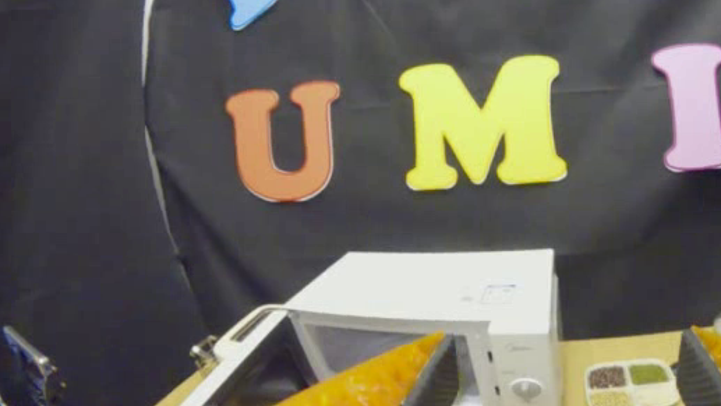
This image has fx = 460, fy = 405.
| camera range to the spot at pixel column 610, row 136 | 800 millimeters |
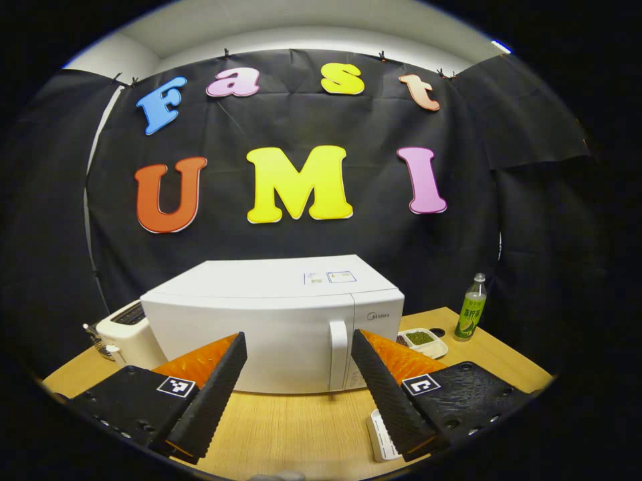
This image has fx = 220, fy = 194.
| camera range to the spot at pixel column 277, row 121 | 683 millimeters |
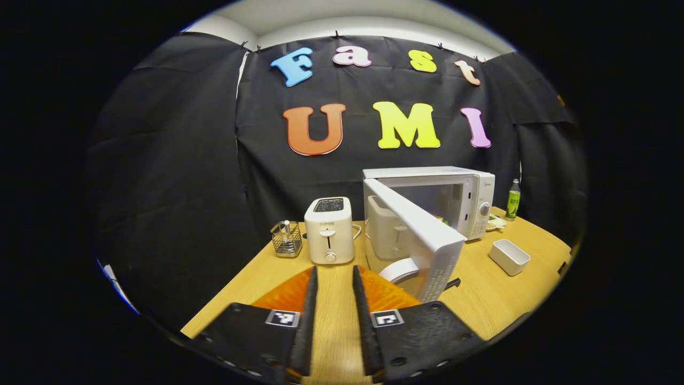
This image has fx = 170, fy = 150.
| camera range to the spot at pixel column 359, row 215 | 878 millimeters |
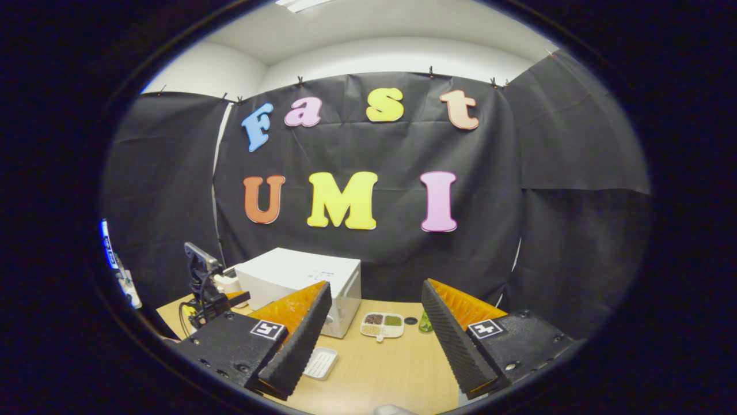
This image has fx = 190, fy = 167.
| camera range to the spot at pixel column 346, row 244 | 902 millimeters |
